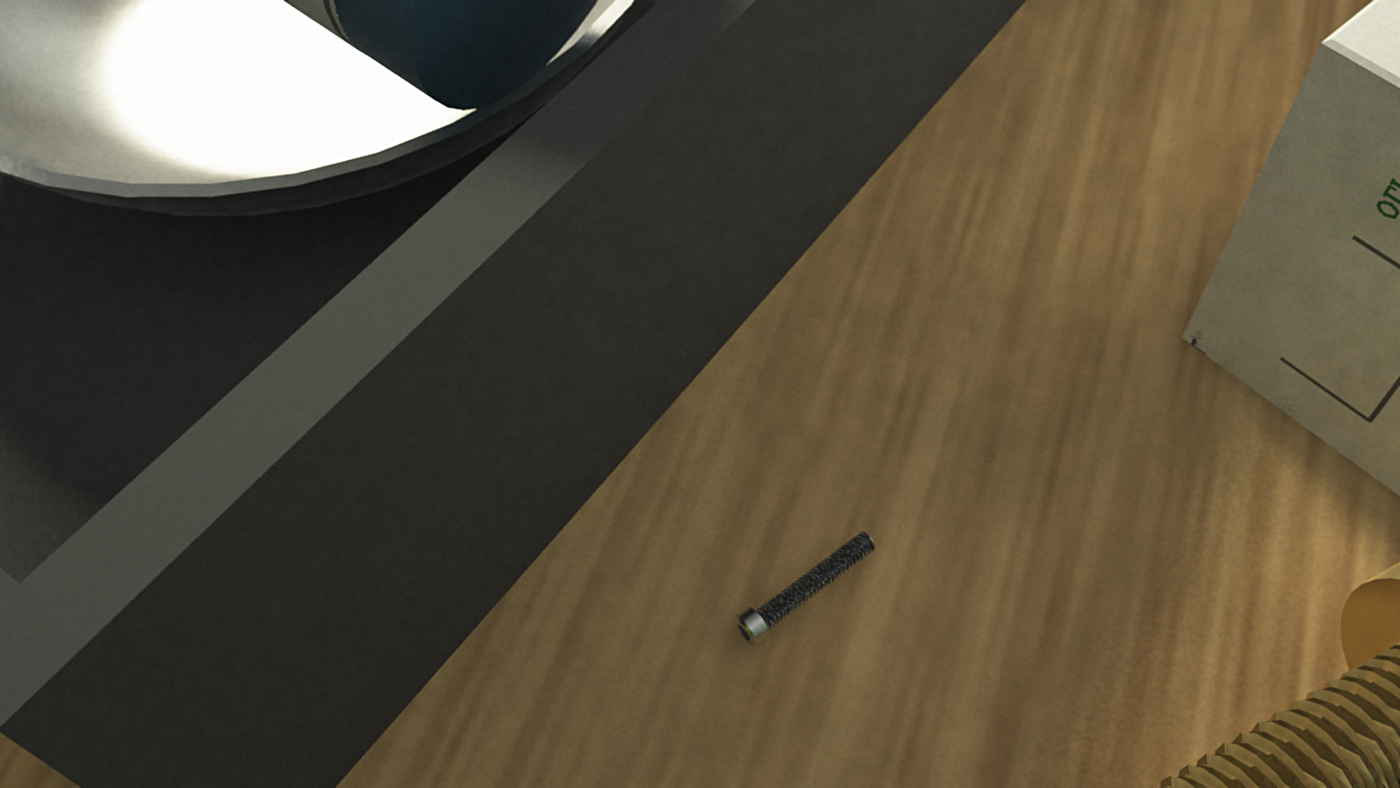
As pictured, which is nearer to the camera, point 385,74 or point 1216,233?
point 1216,233

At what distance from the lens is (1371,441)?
8.72 inches

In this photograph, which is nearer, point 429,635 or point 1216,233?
point 429,635

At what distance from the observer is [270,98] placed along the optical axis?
279mm

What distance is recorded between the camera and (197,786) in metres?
0.169

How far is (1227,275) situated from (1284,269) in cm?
1.2

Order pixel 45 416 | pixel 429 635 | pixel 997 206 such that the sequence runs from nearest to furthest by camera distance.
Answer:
pixel 429 635 → pixel 45 416 → pixel 997 206

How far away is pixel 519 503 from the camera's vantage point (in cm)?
20.7

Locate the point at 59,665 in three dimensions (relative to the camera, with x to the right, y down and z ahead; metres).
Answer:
(-0.067, 0.028, 0.135)

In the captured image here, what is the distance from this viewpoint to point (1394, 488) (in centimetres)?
22.4

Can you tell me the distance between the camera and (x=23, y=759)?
0.679ft

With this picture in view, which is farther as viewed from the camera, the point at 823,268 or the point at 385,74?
the point at 385,74

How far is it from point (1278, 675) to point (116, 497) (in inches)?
6.85

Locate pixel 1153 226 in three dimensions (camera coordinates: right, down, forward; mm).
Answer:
(91, -34, 260)

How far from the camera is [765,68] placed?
203 mm

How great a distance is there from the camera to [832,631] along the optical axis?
0.214 meters

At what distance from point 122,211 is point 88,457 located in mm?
60

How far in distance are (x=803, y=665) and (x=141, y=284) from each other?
0.496 ft

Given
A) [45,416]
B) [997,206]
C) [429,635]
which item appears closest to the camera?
[429,635]

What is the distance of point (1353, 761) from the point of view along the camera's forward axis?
0.173m

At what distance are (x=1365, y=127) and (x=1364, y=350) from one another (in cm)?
4.2

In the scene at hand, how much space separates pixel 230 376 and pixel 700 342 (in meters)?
0.089

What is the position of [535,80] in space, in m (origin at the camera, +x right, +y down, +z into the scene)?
(-0.029, -0.056, 0.228)
